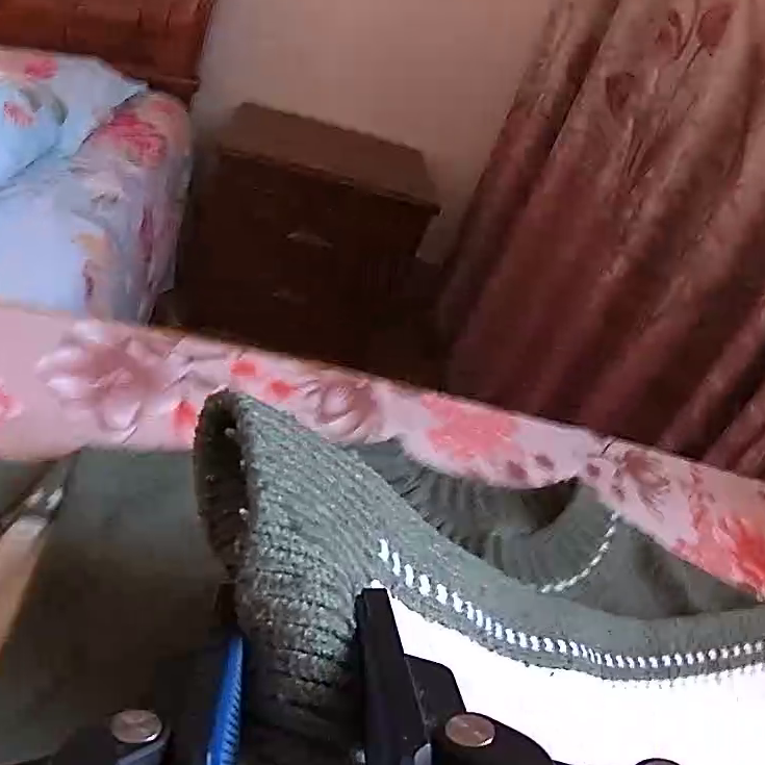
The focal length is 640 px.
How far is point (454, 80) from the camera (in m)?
1.347
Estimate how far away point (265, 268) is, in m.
1.366
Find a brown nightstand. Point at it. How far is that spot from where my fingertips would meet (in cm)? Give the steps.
Where the fingertips would meet: at (296, 599), depth ~ 13.1 cm
Brown nightstand: at (306, 215), depth ~ 127.6 cm
Forward = object depth - fingertip depth = 127.6 - 13.1 = 114.5 cm
Right of the fingertips ~ 1.8 cm
Down from the fingertips ~ -48.4 cm
Total distance = sqrt(forward**2 + right**2 + down**2) = sqrt(114.5**2 + 1.8**2 + (-48.4)**2) = 124.3 cm
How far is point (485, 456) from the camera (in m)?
0.357
